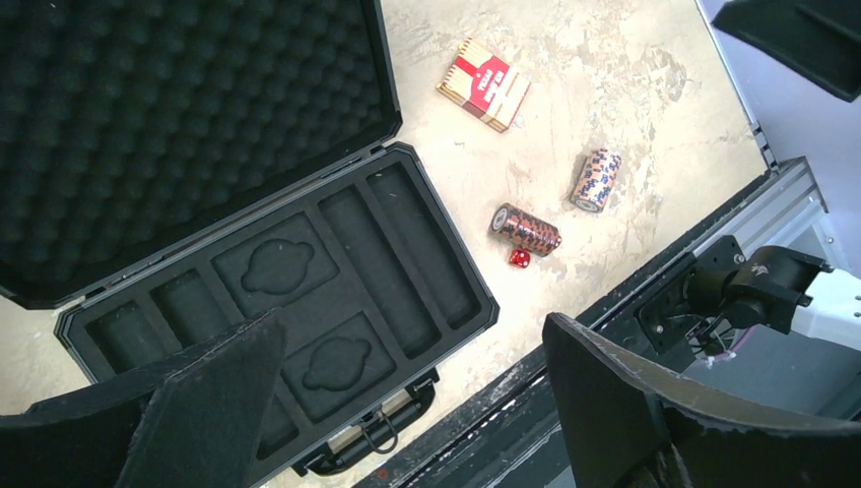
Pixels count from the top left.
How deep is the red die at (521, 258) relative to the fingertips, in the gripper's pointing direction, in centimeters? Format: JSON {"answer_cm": 24.9}
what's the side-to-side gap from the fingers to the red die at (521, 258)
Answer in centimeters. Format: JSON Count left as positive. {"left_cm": -10.6}
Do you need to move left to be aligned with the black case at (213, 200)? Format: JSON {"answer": true}
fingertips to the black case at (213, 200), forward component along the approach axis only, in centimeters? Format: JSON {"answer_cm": 19.8}
